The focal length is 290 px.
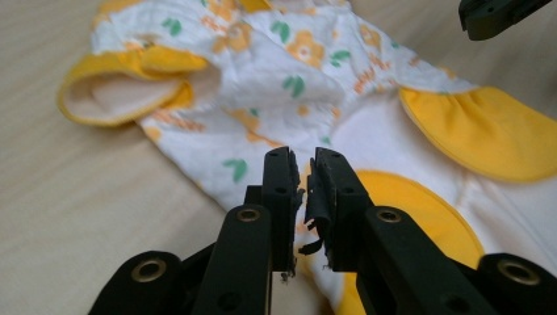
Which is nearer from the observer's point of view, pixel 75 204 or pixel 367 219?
pixel 367 219

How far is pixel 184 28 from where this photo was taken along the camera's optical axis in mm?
180

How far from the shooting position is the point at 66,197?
0.14 meters

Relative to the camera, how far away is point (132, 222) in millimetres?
142

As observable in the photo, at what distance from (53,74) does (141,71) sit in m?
0.07

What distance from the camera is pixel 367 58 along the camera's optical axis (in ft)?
0.69

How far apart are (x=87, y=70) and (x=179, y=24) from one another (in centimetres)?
6.2

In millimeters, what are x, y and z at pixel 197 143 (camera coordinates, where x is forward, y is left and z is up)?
(163, 46, 8)

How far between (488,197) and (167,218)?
0.622ft

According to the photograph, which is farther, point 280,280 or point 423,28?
point 423,28

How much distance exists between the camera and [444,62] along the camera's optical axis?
0.777 ft

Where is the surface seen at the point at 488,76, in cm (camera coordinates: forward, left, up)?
(23.4, -17.4, 6.7)

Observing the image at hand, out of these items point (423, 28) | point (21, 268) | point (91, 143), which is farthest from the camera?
point (423, 28)

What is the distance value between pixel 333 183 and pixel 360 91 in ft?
0.45

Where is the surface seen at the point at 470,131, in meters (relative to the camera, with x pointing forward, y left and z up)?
(0.193, -0.131, 0.018)

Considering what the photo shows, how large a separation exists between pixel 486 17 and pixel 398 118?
7.5cm

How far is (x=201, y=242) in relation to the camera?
0.466 ft

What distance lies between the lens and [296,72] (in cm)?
16.2

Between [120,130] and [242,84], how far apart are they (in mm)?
78

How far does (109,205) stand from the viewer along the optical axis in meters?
0.14

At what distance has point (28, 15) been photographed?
0.20 m

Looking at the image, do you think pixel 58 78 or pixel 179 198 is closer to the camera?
pixel 179 198

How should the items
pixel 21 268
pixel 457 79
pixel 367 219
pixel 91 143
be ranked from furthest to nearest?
pixel 457 79 > pixel 91 143 > pixel 21 268 > pixel 367 219
